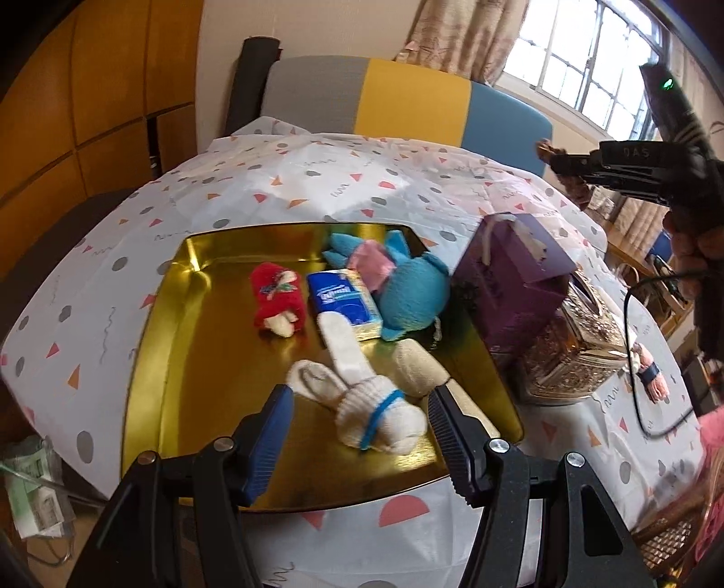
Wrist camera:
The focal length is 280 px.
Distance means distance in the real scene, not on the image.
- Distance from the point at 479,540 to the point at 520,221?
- 10.4 in
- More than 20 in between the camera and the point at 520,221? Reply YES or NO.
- NO
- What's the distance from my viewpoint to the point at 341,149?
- 22.8 in
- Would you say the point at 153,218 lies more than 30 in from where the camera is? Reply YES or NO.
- NO
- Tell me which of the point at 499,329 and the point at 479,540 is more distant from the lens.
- the point at 499,329
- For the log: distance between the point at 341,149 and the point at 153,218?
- 17.5 in
